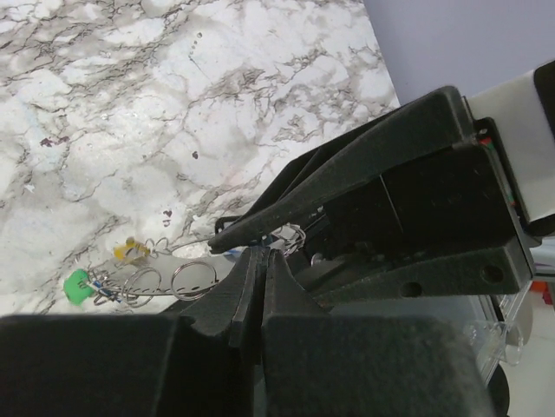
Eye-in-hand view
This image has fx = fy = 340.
- camera to the point at <516, 118> distance pls
Use m.
- 0.13 m
- Can you measure the point at <156, 53> to the point at <183, 307>, in m?
- 0.30 m
- is the point at <55, 32> further away than 0.2 m from cam
- yes
- Checking: how far is the point at <404, 285> from my camera right now, in m?
- 0.15 m
